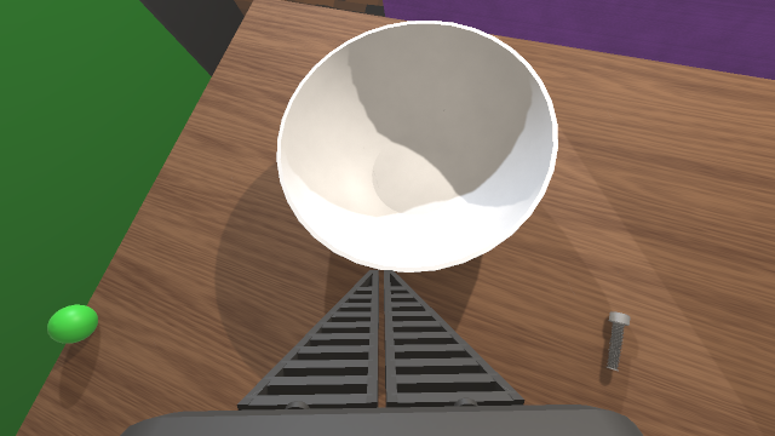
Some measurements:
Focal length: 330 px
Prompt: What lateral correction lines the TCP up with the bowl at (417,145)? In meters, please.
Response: 0.034 meters right

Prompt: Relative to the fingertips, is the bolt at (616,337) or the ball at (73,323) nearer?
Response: the bolt

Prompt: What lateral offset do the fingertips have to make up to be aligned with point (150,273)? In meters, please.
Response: 0.219 meters left

